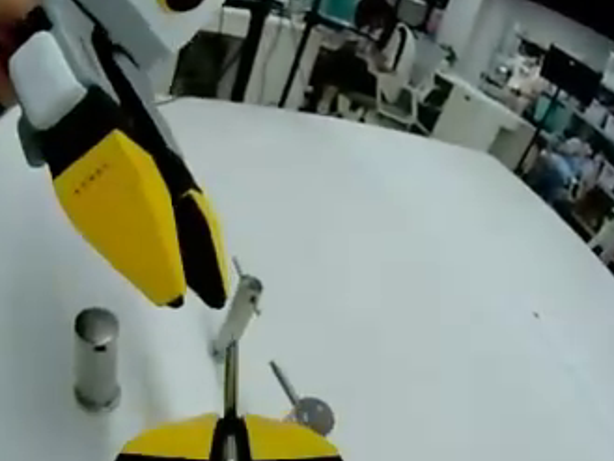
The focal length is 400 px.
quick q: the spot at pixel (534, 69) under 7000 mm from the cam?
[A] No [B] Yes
[B]
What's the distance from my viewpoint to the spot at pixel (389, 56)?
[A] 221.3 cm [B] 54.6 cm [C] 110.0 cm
[A]
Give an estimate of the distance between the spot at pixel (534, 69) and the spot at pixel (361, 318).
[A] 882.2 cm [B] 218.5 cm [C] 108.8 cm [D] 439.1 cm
[D]
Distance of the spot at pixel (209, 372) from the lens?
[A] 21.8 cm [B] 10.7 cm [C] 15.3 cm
[A]
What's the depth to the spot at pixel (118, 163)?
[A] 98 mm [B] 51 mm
[A]
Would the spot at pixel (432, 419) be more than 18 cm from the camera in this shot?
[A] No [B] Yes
[B]
